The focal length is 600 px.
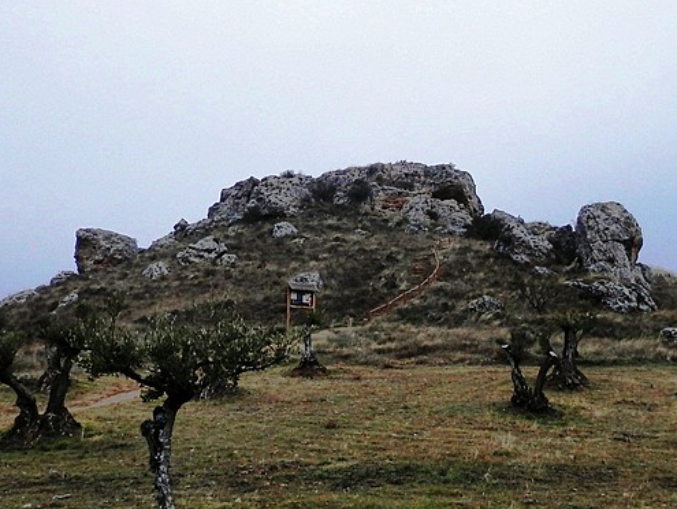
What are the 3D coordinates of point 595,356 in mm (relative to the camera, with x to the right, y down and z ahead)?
(20741, 8317, 46032)

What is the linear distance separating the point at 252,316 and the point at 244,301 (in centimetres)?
585

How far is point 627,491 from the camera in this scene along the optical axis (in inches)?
647

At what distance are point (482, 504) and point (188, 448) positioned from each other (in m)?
12.0

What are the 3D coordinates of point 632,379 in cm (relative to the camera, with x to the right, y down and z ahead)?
(1924, 828, 3711)

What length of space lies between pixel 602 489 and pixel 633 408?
14.0m

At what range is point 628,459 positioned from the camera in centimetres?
1985

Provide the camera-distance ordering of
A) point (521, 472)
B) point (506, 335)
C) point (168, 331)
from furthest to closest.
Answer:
point (506, 335), point (521, 472), point (168, 331)

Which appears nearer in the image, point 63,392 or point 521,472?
point 521,472

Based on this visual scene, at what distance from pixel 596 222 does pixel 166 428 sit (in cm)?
7311

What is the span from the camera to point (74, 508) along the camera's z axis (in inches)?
667

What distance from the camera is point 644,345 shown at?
1849 inches

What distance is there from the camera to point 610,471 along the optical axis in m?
18.5

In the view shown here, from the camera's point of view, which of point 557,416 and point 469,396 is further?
point 469,396

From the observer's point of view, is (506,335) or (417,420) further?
(506,335)

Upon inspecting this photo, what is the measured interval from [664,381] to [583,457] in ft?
66.2

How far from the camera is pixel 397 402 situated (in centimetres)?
3167

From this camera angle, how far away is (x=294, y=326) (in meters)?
63.6

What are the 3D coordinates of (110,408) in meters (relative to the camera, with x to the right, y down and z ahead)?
(-12.36, 8.49, 35.29)

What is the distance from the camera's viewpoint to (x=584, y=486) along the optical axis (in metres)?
17.1

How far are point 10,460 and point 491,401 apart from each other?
21128 millimetres

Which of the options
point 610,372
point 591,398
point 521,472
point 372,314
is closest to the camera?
point 521,472

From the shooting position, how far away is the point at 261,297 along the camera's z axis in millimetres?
77462
